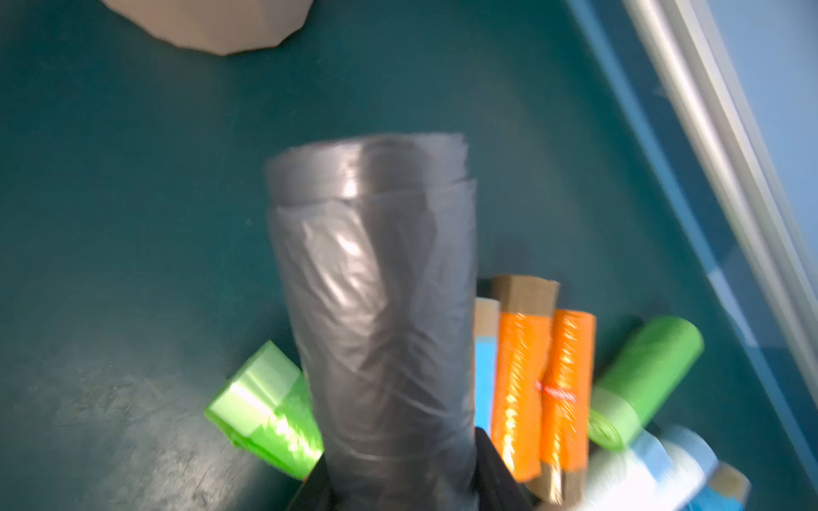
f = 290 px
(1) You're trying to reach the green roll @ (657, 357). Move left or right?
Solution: Looks like right.
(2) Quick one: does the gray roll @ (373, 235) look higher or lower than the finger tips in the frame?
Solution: The gray roll @ (373, 235) is higher in the frame.
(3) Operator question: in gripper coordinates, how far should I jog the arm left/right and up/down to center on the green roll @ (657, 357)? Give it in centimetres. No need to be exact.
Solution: Move the gripper 24 centimetres right and 10 centimetres down.
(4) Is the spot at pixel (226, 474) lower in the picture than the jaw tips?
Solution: Yes.
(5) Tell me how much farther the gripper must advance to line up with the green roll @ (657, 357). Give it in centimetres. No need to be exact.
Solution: 14 centimetres or so.
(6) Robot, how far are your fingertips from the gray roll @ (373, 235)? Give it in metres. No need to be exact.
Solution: My estimate: 0.07 metres.
